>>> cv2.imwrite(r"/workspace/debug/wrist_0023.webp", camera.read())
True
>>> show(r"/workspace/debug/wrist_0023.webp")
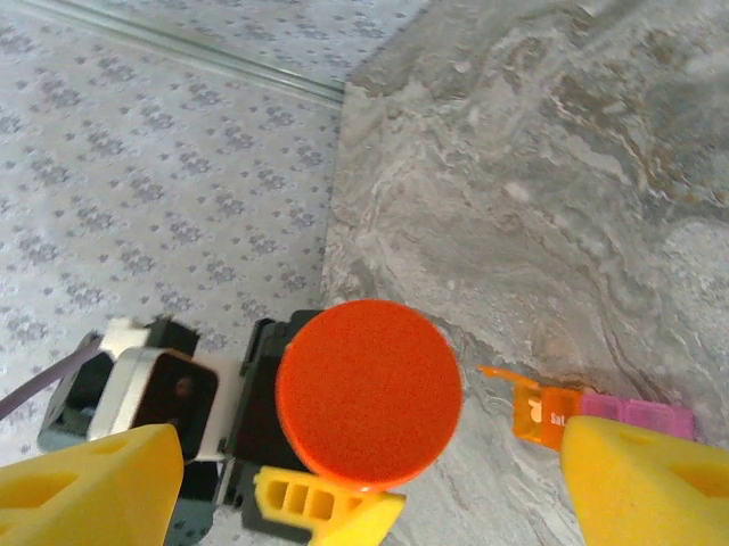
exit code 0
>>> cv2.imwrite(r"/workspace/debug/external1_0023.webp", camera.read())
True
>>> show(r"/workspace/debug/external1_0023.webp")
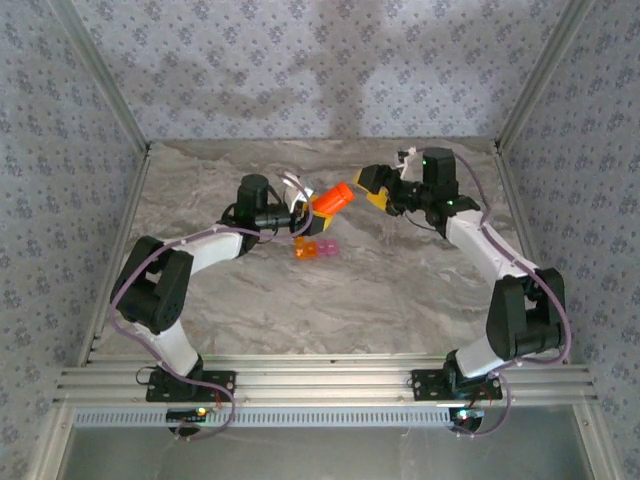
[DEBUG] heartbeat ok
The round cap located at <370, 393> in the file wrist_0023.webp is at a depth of 12 cm.
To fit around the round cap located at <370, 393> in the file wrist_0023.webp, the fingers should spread 5 cm.
